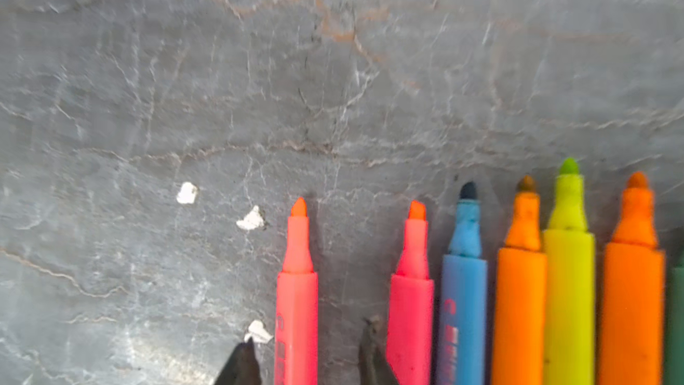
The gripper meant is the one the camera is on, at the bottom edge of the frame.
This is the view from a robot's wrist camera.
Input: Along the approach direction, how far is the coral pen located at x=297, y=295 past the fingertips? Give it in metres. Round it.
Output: 0.03
